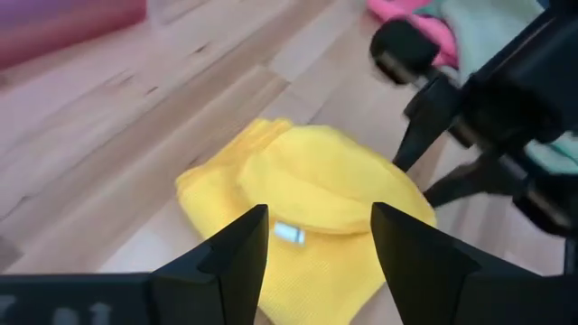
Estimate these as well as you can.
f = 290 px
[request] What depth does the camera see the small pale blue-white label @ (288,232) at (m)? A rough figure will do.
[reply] approx. 0.20 m
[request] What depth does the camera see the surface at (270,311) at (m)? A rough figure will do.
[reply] approx. 0.19 m
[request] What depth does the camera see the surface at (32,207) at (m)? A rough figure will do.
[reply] approx. 0.21 m
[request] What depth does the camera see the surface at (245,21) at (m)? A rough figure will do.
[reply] approx. 0.36 m
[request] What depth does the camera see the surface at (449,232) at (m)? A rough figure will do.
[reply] approx. 0.27 m
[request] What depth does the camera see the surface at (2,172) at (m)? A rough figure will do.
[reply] approx. 0.22 m
